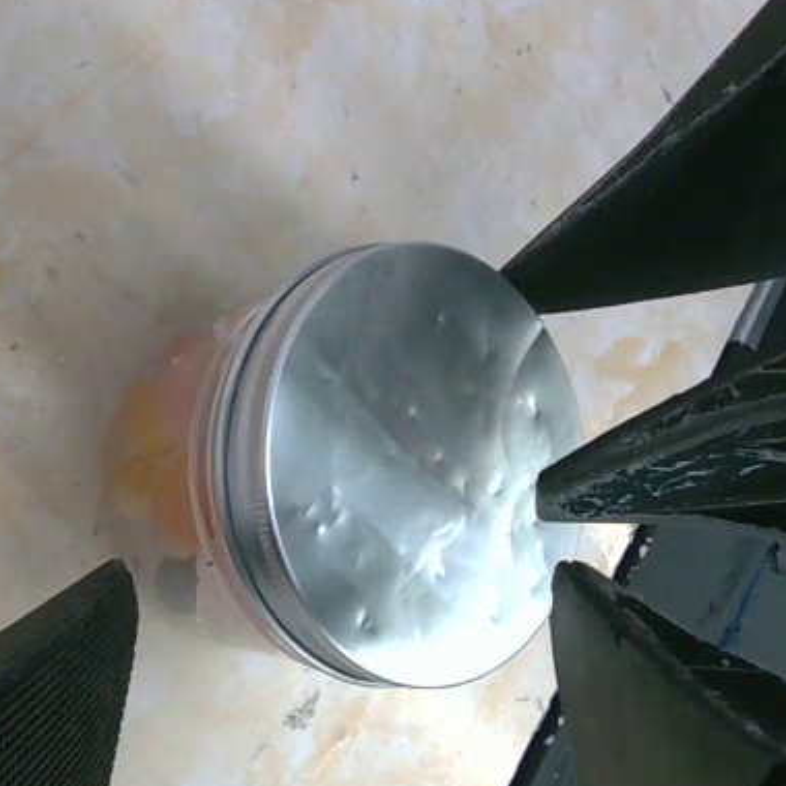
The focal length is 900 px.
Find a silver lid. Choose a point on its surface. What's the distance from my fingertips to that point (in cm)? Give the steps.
Where the fingertips would meet: at (343, 586), depth ≈ 14.9 cm
Silver lid: at (398, 408), depth ≈ 15.9 cm
Ahead = object depth - fingertip depth = 15.9 - 14.9 = 1.0 cm
Right of the fingertips ≈ 1.0 cm
Down from the fingertips ≈ -3.0 cm
Total distance = √(ahead² + right² + down²) = √(1.0² + 1.0² + (-3.0)²) = 3.3 cm
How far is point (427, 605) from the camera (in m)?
0.160
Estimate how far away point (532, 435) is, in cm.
17.7
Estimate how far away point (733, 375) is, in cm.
13.6
